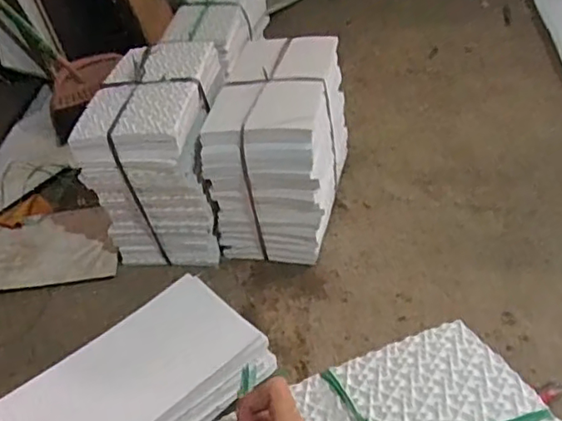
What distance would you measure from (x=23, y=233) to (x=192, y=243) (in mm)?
303

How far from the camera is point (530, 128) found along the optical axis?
109.1cm

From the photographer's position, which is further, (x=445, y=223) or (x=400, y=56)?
(x=400, y=56)

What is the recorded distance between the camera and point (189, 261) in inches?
35.30

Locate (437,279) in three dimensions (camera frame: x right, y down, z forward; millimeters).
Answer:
(220, 98, 828)

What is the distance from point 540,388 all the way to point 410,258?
0.807ft

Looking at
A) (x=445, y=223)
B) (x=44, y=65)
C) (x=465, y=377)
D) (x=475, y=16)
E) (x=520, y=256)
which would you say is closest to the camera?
(x=465, y=377)

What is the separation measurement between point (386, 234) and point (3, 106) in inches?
32.51

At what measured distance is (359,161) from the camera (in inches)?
41.71

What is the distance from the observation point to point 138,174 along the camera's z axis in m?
0.792

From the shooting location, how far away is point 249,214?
833 millimetres

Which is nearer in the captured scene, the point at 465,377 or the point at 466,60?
the point at 465,377

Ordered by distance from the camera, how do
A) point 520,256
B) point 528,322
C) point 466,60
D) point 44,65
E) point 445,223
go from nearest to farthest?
point 528,322, point 520,256, point 445,223, point 44,65, point 466,60

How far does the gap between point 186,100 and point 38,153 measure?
42.3 cm

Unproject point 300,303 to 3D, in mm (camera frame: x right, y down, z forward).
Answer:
(28, 130, 819)

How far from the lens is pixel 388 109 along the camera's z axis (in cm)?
120.5

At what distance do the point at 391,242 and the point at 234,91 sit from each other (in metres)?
0.328

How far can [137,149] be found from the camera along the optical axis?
2.514ft

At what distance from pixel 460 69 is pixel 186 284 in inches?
33.39

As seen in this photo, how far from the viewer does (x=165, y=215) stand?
0.845 meters

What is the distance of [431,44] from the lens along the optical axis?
139.3 centimetres

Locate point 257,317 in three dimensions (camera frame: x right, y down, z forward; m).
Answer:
(-0.032, 0.149, 0.811)

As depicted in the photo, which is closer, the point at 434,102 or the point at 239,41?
the point at 239,41
